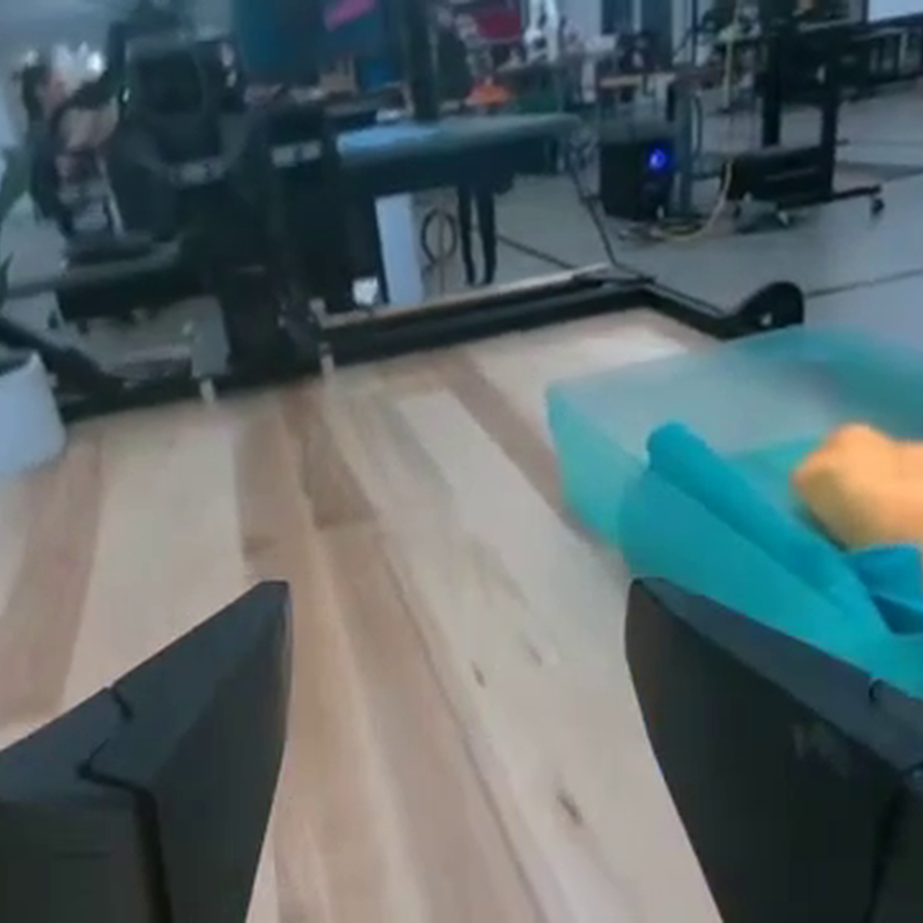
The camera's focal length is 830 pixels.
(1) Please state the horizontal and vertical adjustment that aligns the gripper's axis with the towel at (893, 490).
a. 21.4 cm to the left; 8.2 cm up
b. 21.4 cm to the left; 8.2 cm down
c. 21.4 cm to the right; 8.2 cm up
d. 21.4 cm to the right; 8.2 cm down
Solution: d. 21.4 cm to the right; 8.2 cm down
